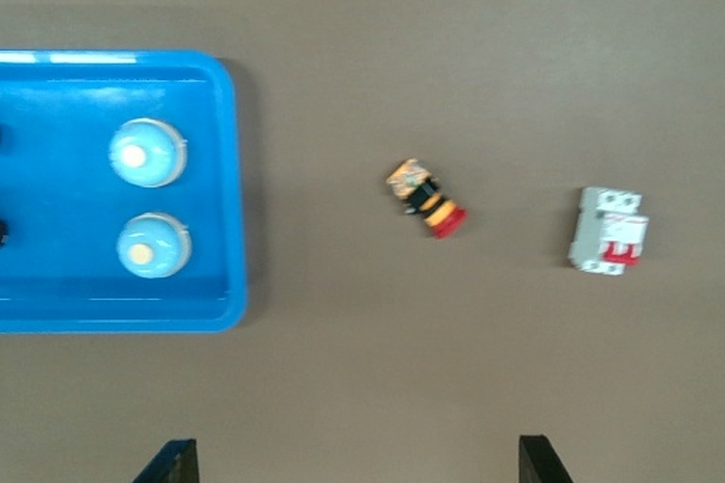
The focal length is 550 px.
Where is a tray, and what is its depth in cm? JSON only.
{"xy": [58, 104], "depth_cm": 50.8}
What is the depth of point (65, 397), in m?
0.586
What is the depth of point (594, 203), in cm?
50.7
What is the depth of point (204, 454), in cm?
60.2
